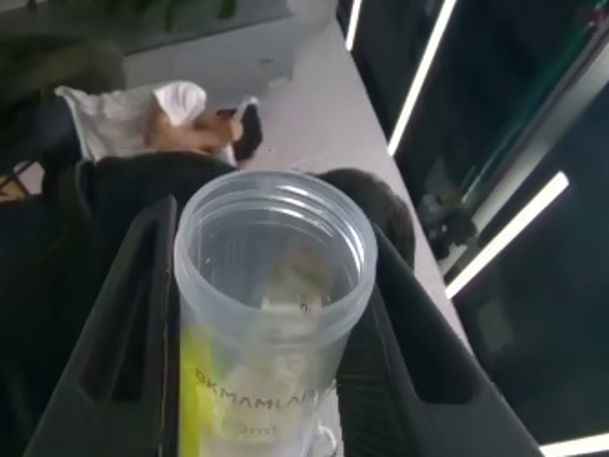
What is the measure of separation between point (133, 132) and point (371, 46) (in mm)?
3835

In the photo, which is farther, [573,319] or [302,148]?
[573,319]

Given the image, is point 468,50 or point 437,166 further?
point 437,166

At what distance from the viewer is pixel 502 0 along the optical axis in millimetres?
4459

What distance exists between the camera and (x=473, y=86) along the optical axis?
15.928 ft

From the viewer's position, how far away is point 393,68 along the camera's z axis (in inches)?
222.05

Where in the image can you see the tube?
(269,354)

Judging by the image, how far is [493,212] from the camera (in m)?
4.89

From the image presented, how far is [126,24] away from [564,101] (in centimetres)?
268.2

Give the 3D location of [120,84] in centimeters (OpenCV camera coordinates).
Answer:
(-78.2, -61.1, 244.0)

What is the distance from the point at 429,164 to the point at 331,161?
6.178 feet

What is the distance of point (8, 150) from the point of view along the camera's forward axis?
1.93 metres

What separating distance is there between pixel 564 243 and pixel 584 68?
1.25 m

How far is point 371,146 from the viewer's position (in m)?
3.85

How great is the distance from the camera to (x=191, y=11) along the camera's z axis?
3.29m

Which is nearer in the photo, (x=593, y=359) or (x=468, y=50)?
(x=593, y=359)

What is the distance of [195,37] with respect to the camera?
3.23 metres

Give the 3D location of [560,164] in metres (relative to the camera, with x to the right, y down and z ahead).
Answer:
(1.719, -0.428, 4.389)
